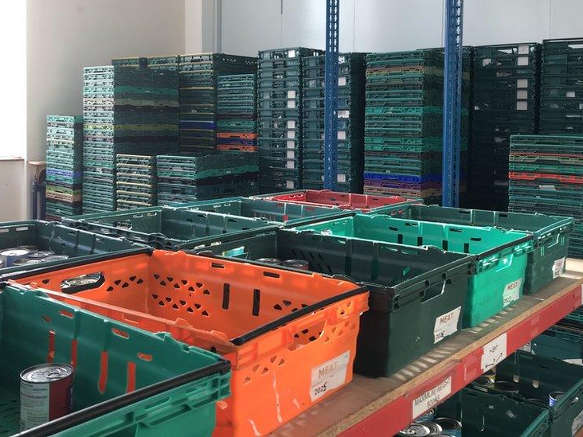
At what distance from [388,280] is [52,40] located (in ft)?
26.7

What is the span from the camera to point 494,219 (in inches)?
146

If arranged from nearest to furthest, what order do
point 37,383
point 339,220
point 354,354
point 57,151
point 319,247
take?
1. point 37,383
2. point 354,354
3. point 319,247
4. point 339,220
5. point 57,151

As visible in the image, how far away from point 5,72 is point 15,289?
27.2 ft

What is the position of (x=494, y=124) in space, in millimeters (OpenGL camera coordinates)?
(1978, 917, -6969)

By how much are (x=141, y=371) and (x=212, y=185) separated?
635 cm

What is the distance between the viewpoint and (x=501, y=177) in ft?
23.4

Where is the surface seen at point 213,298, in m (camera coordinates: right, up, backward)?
(-0.25, -0.25, -2.25)

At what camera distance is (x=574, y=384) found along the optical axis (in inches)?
150

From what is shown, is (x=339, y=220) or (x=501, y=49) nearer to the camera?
(x=339, y=220)

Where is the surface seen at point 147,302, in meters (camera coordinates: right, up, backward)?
(-0.50, -0.29, -2.45)

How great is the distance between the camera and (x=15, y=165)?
9.33 m

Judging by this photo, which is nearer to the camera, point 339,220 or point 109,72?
point 339,220

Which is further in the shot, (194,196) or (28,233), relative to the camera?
(194,196)

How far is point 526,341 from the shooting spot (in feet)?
9.04

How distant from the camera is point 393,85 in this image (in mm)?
6936

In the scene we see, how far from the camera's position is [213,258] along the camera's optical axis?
7.47 feet

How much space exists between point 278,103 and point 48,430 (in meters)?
7.03

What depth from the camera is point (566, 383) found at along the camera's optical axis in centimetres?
401

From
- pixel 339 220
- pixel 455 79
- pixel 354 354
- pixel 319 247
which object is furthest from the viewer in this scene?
pixel 455 79

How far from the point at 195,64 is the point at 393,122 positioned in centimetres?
306

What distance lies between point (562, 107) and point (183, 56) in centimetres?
474

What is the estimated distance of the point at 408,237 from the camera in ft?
11.0
